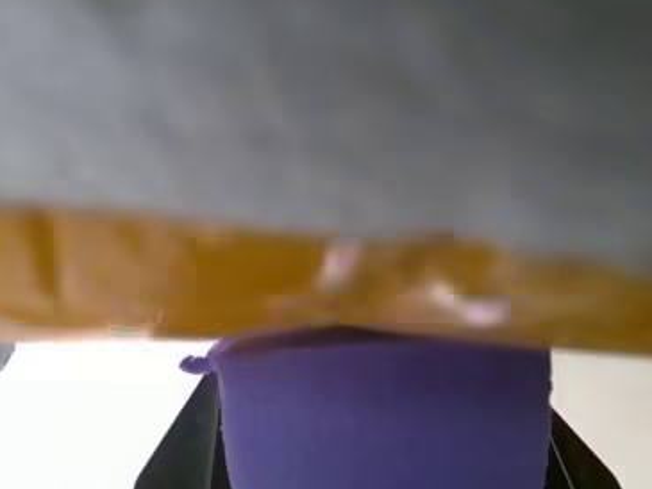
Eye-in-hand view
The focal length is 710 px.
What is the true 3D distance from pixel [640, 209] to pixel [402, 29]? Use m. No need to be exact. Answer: About 0.03 m.
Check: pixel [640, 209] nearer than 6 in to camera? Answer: Yes.
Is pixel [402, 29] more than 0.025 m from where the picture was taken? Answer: Yes.
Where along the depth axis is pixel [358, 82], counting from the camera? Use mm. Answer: About 63 mm.
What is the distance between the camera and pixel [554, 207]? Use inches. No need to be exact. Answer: About 3 in.
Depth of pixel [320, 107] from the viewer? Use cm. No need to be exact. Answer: About 6 cm.
